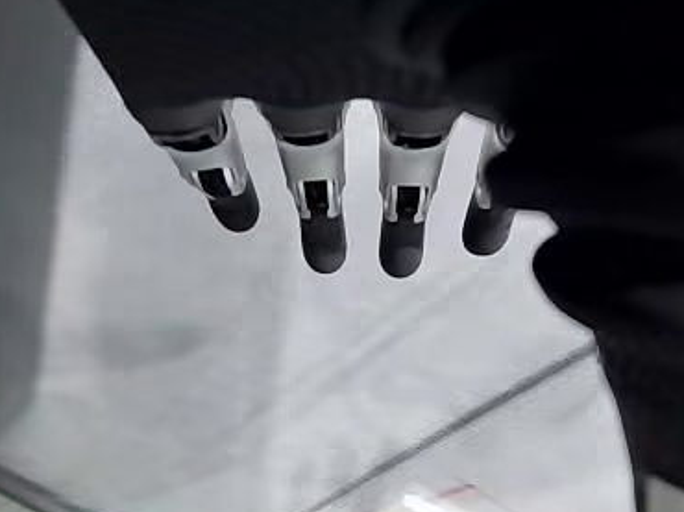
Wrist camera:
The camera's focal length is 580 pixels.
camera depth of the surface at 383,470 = 41.7 cm
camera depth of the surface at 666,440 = 6.3 cm
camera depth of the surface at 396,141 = 15.7 cm
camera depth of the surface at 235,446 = 48.1 cm
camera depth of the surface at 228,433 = 47.1 cm
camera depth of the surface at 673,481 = 6.6 cm
